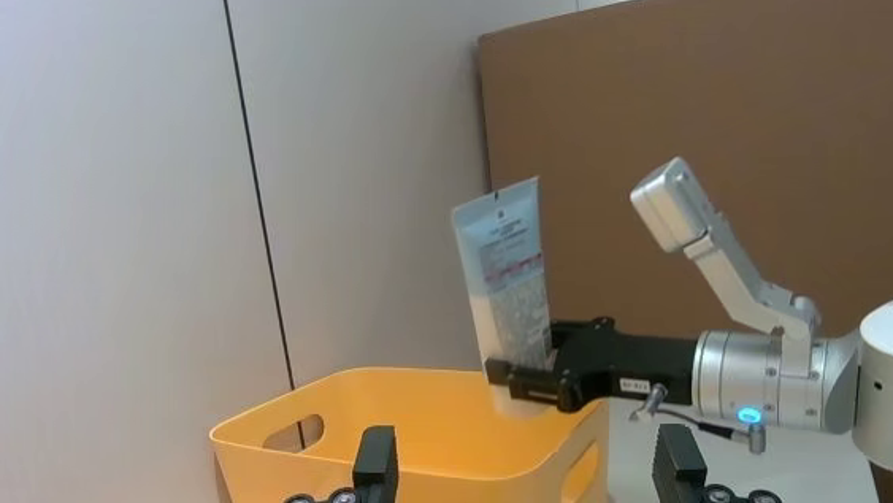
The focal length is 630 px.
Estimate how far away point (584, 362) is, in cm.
42.6
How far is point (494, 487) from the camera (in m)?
0.380
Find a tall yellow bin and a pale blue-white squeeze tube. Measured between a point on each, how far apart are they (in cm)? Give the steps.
Tall yellow bin: pixel (502, 492), depth ≈ 38.1 cm
Pale blue-white squeeze tube: pixel (498, 222), depth ≈ 42.0 cm
Offset across the image ≈ 17.1 cm
Depth offset = 42.0 - 38.1 = 3.9 cm
Total distance = √(offset across the image² + depth offset²) = √(17.1² + 3.9²) = 17.5 cm
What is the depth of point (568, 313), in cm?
91.2
